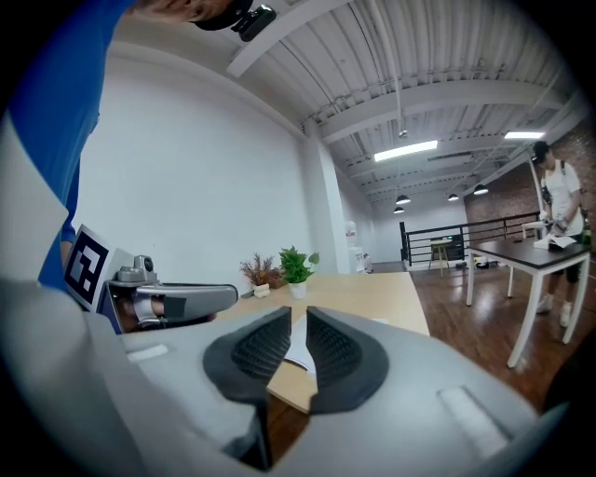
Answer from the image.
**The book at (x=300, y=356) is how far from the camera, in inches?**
12.6 in

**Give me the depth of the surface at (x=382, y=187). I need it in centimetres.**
446.0 cm

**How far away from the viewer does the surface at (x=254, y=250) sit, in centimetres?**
105.7 cm

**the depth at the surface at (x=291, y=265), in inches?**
29.4 in

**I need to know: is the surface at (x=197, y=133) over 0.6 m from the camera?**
yes

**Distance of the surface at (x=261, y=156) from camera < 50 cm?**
no

